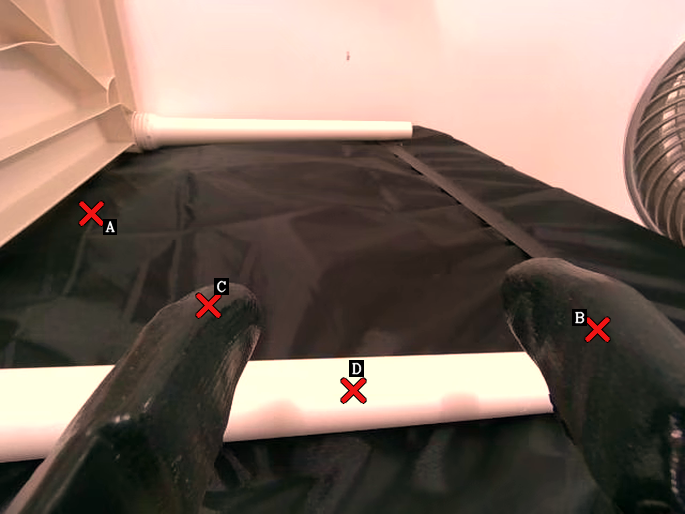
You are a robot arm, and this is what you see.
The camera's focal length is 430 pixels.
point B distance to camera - 0.068 meters
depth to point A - 0.321 meters
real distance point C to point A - 0.291 meters
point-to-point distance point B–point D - 0.092 meters
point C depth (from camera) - 0.080 meters
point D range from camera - 0.144 meters
